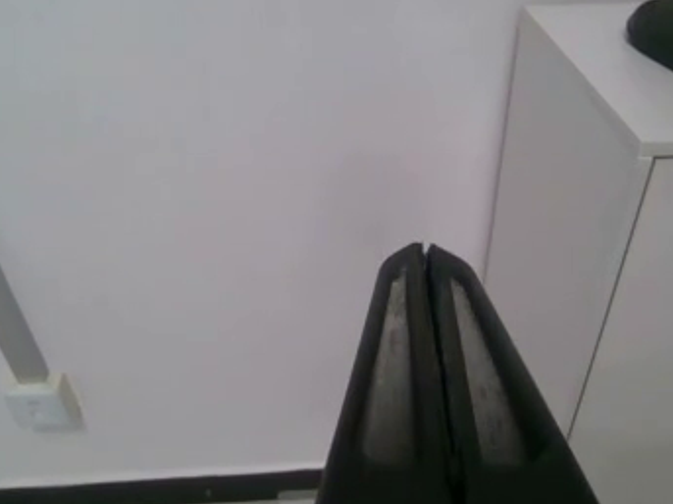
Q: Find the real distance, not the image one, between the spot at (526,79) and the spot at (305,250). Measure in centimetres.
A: ~28.1 centimetres
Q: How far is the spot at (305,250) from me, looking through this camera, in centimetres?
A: ~67.1 centimetres
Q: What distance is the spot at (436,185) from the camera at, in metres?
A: ~0.631 metres
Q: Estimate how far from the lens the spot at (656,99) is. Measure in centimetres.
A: ~36.0 centimetres
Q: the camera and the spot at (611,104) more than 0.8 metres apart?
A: no
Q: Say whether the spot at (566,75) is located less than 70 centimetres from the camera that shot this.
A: yes
